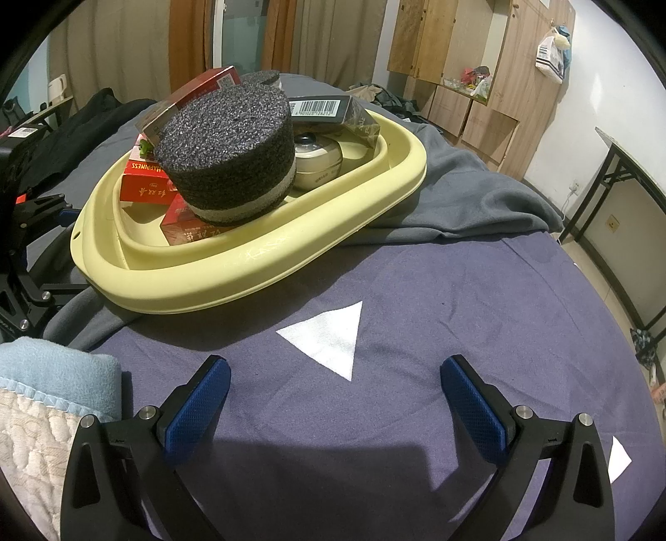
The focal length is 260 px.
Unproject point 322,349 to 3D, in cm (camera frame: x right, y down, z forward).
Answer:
(-0.4, 2.7, 10.1)

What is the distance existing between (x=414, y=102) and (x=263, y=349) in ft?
6.629

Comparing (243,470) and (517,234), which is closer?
(243,470)

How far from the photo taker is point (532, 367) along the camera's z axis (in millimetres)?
96

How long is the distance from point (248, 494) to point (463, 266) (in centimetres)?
15.2

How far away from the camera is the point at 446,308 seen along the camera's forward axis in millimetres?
119

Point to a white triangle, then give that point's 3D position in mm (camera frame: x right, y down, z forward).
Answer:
(328, 337), at (-2, 23, 104)

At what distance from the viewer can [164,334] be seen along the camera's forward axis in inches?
3.85

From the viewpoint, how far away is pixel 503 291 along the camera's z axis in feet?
0.417

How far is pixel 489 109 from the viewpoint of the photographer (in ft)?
3.614

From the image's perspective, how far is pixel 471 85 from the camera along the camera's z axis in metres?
1.251

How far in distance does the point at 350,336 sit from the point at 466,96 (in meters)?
1.858

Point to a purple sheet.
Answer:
[437,333]

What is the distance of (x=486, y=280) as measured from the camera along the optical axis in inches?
5.20

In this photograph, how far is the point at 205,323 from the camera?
0.334ft

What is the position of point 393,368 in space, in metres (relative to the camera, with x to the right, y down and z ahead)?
(0.024, 0.035, 0.099)

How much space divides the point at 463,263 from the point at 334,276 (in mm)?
79

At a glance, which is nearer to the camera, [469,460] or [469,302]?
[469,460]

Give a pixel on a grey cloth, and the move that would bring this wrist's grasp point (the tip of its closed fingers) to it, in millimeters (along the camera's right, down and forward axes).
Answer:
(465, 199), offset (100, -99, 43)

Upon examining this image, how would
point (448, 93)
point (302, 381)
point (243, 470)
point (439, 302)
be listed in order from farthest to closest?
point (448, 93) > point (439, 302) > point (302, 381) > point (243, 470)
